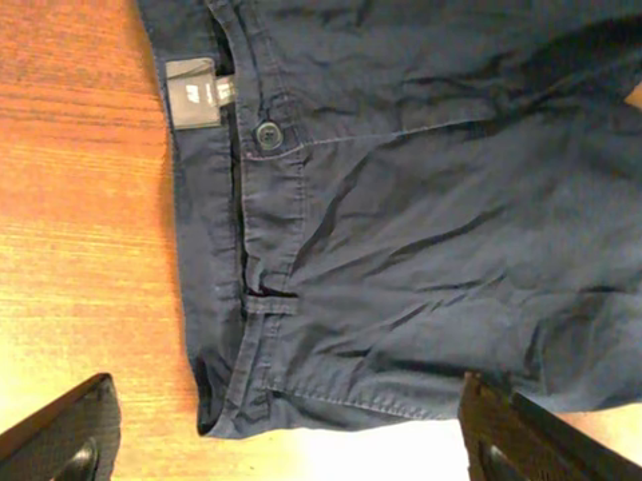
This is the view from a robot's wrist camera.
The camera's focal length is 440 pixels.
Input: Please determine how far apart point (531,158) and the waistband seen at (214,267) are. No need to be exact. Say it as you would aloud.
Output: Twenty-five centimetres
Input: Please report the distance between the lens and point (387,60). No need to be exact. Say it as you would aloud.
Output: Thirty centimetres
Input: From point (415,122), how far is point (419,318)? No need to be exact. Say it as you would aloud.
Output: Fourteen centimetres
